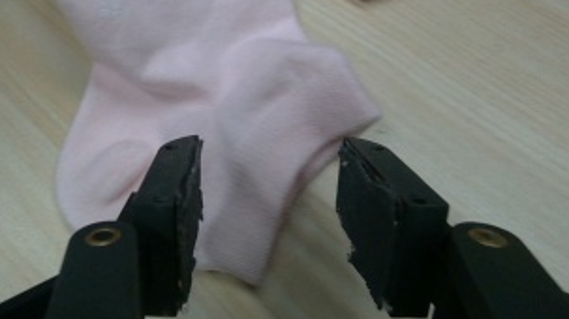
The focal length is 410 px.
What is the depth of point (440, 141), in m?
0.126
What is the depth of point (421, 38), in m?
0.139
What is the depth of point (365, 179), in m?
0.083
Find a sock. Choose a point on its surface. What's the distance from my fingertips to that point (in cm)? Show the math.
Where the fingertips would meet: at (266, 175), depth ≈ 11.2 cm
Sock: at (211, 70), depth ≈ 14.0 cm
Ahead = object depth - fingertip depth = 14.0 - 11.2 = 2.8 cm
Right of the fingertips ≈ -1.7 cm
Down from the fingertips ≈ -3.4 cm
Total distance = √(ahead² + right² + down²) = √(2.8² + (-1.7)² + (-3.4)²) = 4.7 cm
